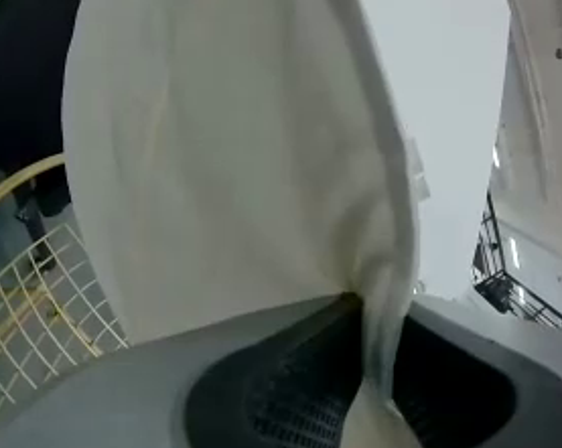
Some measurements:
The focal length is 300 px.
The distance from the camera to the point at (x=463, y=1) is 2.184 m.
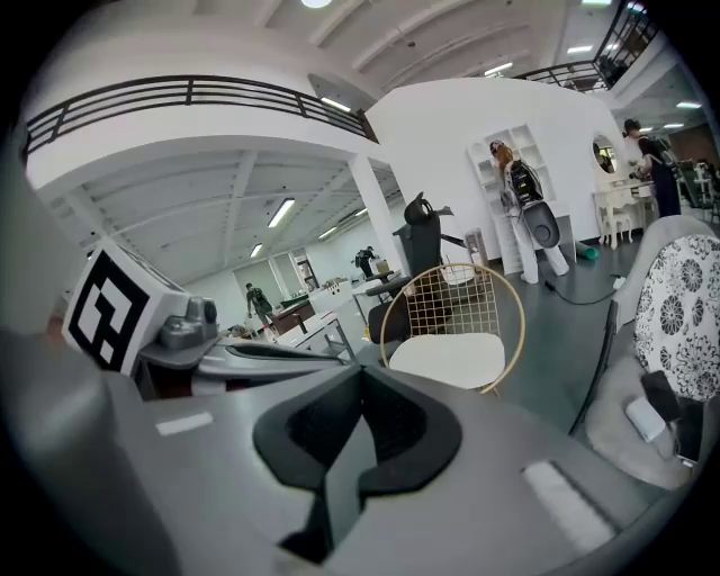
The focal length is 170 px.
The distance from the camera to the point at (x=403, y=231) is 1.803 m.
